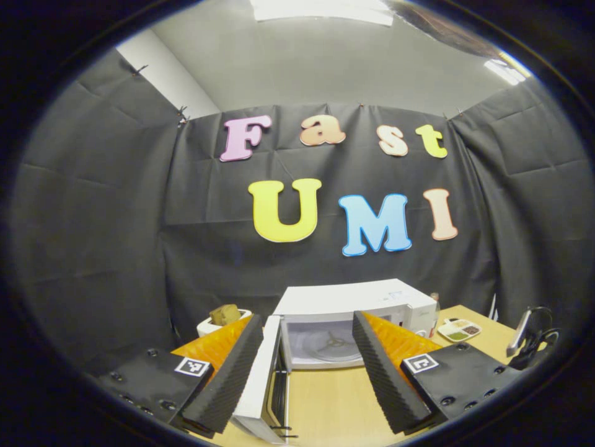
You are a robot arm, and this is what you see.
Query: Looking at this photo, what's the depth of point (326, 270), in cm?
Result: 86.6 centimeters
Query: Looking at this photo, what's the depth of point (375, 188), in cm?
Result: 93.0 centimeters
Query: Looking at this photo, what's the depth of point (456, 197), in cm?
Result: 87.9 centimeters
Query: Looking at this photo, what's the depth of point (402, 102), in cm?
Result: 175.2 centimeters
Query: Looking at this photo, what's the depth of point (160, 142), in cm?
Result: 84.1 centimeters
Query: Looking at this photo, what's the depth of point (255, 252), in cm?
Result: 86.8 centimeters
